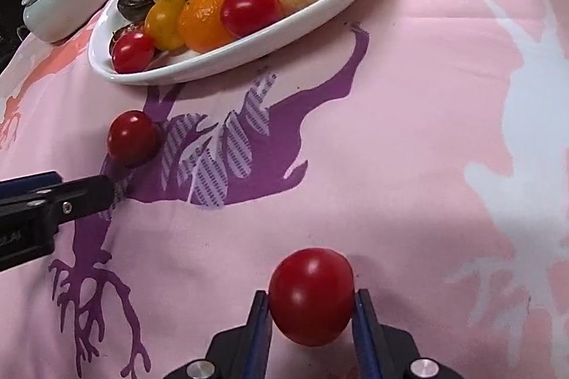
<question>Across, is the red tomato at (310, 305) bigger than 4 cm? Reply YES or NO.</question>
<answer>NO.</answer>
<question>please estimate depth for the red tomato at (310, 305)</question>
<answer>About 10.8 cm.</answer>
